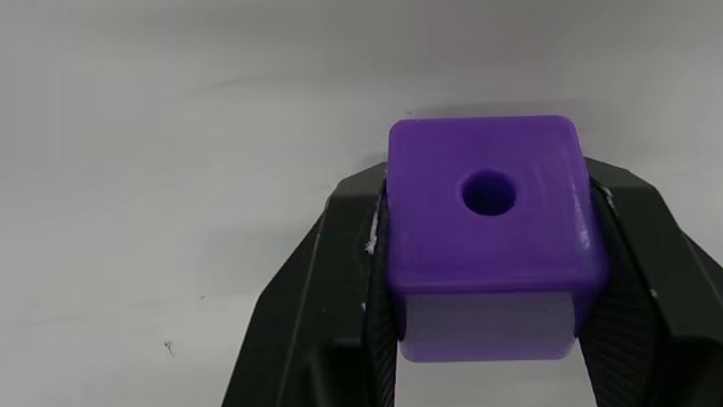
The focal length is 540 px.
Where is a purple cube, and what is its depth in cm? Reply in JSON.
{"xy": [498, 260], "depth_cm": 7.1}
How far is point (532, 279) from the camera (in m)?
0.069
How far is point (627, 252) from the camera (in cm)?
6.4
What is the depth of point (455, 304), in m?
0.072
